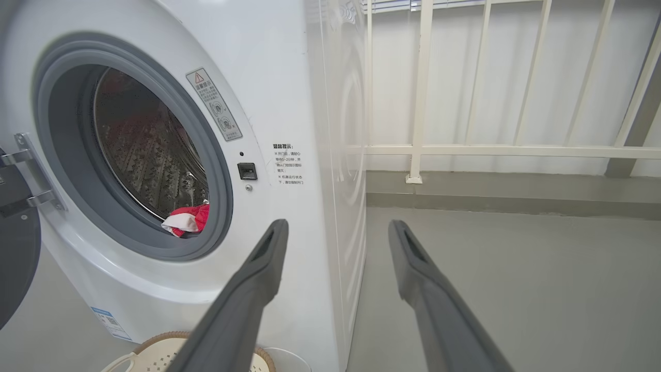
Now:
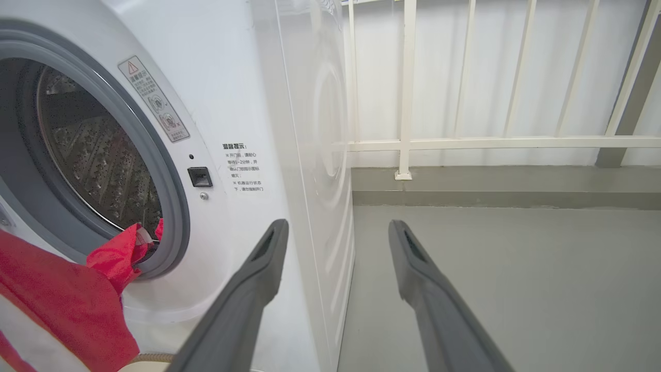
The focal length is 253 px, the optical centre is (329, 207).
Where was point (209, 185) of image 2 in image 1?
[255, 178]
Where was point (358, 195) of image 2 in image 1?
[370, 197]
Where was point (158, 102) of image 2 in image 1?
[218, 107]
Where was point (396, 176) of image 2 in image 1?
[407, 180]
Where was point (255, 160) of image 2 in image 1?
[299, 158]
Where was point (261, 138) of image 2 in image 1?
[306, 140]
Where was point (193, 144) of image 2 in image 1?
[245, 143]
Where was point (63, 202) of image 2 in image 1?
[110, 191]
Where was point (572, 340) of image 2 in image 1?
[573, 339]
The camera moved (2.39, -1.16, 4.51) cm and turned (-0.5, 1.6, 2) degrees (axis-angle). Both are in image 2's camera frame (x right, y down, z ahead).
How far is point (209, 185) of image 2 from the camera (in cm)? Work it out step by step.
In image 1: (255, 178)
Lens distortion: small
With the camera's turn undone = (255, 178) rotated by (0.5, -1.6, -2) degrees = (246, 178)
Parallax in x = 246 - 209 = 37 px
Pixels from centre = 246 - 329 = -83 px
Depth = (focal length * move right - pixels from centre * move ahead) / parallax = (253 * 2.39 - (-83) * 4.51) / 37 = (604.67 - (-374.33)) / 37 = 979 / 37 = 26.5 cm
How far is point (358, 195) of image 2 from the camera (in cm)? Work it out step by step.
In image 1: (370, 197)
Lens distortion: small
With the camera's turn undone = (370, 197) rotated by (0.5, -1.6, -2) degrees = (362, 194)
Parallax in x = 362 - 358 = 4 px, too small to triangulate
Estimated depth ~ 115.8 cm
